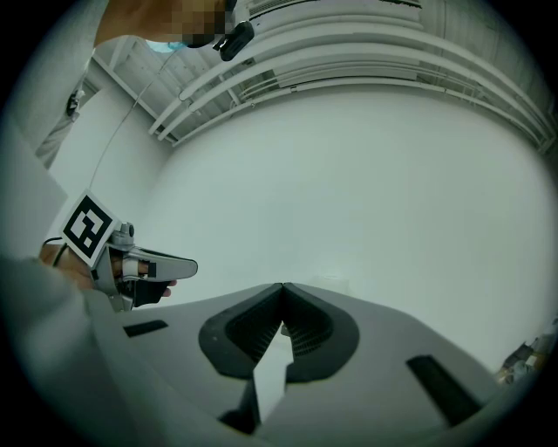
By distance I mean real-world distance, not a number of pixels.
distance from the point at (402, 198) to the point at (262, 199) = 0.554 m
the point at (320, 217) z distance from camera = 0.455 m
est. distance the point at (336, 161) to the point at (290, 106) = 0.724 m
the point at (262, 199) distance from lens = 0.574 m
the point at (309, 210)-the point at (290, 106) closer to camera = the point at (309, 210)
the point at (216, 290) z-depth = 0.489 m
distant one of the point at (336, 161), the point at (402, 198) = the point at (336, 161)
direct distance the point at (216, 290)–the point at (320, 217) = 0.515 m
